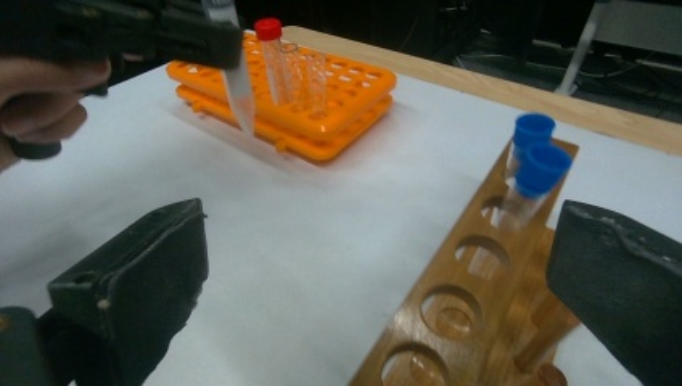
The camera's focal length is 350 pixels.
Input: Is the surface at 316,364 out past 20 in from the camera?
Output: nope
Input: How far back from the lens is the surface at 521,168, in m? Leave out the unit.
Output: 0.140
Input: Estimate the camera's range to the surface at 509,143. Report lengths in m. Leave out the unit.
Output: 0.203
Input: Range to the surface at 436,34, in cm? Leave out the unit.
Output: 161.6
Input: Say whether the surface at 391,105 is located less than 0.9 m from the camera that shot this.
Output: yep
